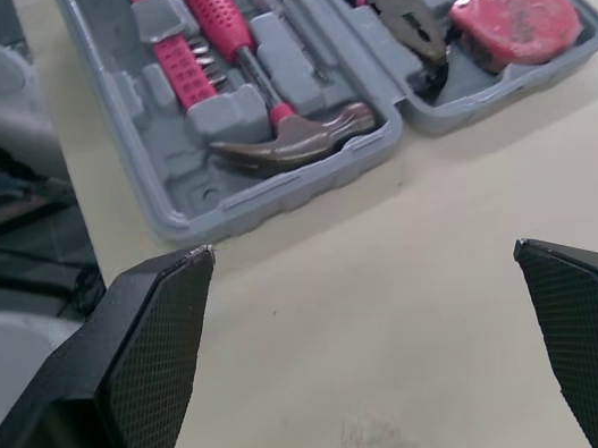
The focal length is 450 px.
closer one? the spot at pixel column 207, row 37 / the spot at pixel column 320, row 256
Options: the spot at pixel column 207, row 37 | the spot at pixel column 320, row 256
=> the spot at pixel column 320, row 256
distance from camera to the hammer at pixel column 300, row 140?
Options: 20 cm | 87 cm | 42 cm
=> 20 cm
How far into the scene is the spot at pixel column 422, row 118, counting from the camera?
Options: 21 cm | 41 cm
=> 21 cm
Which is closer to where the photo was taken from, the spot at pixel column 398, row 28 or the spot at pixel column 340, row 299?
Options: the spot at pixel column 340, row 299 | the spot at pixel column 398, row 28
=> the spot at pixel column 340, row 299
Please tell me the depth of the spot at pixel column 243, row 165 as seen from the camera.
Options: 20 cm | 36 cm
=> 20 cm
